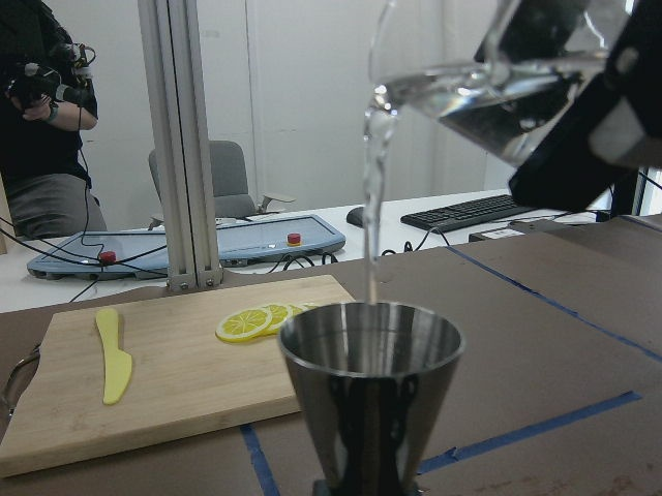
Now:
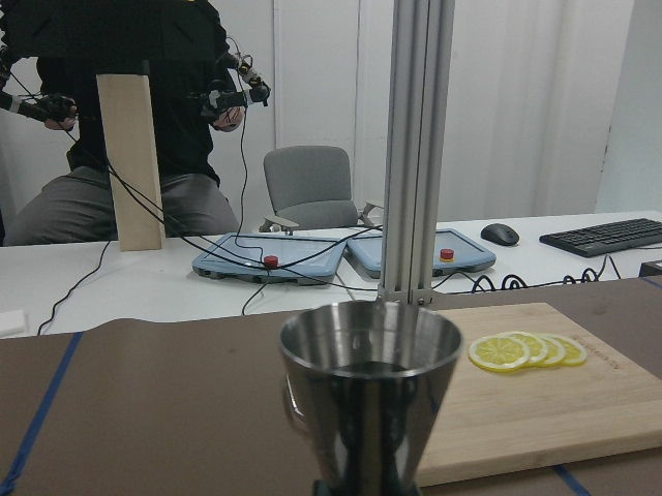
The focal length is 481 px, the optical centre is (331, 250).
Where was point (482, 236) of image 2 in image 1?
[347, 219]
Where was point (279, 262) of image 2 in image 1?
[118, 258]
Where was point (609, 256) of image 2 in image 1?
[459, 231]
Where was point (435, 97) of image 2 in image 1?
[186, 77]
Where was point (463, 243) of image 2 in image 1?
[320, 227]
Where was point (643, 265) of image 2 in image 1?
[471, 235]
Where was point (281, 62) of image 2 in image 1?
hidden
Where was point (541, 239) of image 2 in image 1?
[402, 219]
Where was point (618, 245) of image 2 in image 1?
[469, 220]
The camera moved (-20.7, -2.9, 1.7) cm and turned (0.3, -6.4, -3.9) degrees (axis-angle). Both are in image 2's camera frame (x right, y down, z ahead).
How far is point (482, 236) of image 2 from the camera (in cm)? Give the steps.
Same point in image 1: (347, 219)
Lens distortion: small
Corrected for the turn = (347, 219) rotated by (-0.3, 6.4, 3.9) degrees = (403, 224)
Shift in x = 403 − 482 = -79 px
Pixels from centre = 403 − 331 = 72 px
Depth = (focal length × move right − pixels from centre × move ahead) / shift = (481 × (-20.7) − 72 × 1.7) / (-79) = (-9956.7 − 122.4) / (-79) = -10079.1 / (-79) = 127.6 cm
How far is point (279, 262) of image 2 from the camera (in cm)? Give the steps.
Same point in image 1: (118, 258)
Lens distortion: small
Corrected for the turn = (118, 258) rotated by (-0.3, 6.4, 3.9) degrees = (179, 248)
Shift in x = 179 − 279 = -100 px
Pixels from centre = 179 − 331 = -152 px
Depth = (focal length × move right − pixels from centre × move ahead) / shift = (481 × (-20.7) − (-152) × 1.7) / (-100) = (-9956.7 − (-258.4)) / (-100) = -9698.3 / (-100) = 97.0 cm
